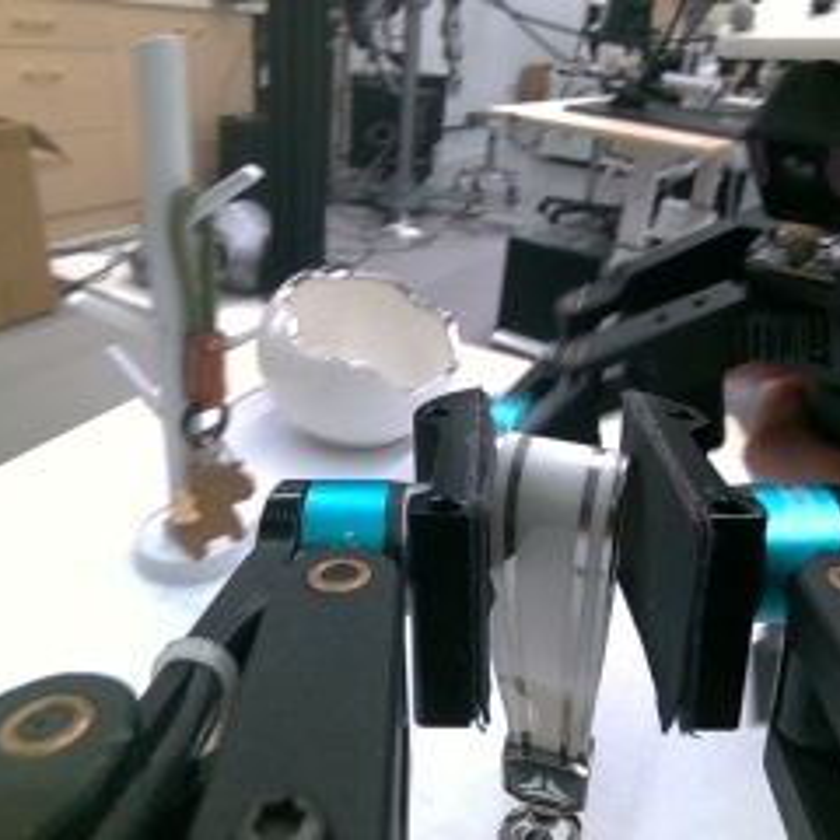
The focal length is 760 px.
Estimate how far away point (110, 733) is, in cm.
5.3
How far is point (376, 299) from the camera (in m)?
0.538
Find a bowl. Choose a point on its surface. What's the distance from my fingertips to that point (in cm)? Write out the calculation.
Where the fingertips would meet: pixel (544, 470), depth ≈ 11.4 cm
Bowl: pixel (358, 341), depth ≈ 54.6 cm
Forward = object depth - fingertip depth = 54.6 - 11.4 = 43.2 cm
Right of the fingertips ≈ -9.7 cm
Down from the fingertips ≈ -6.4 cm
Total distance = sqrt(forward^2 + right^2 + down^2) = sqrt(43.2^2 + (-9.7)^2 + (-6.4)^2) = 44.7 cm
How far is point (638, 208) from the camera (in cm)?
199.8
